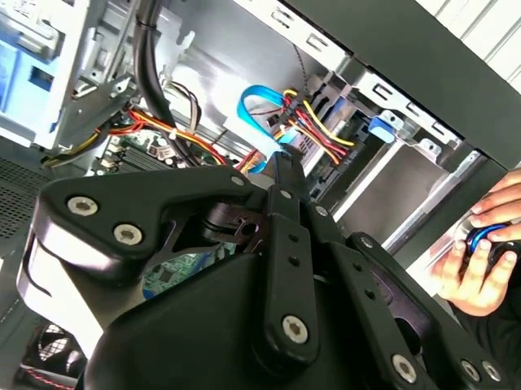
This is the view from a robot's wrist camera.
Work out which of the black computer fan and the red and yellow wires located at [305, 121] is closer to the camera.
the red and yellow wires

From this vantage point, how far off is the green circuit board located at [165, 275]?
around 437 millimeters

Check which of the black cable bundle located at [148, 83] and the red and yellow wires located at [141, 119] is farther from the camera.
the red and yellow wires

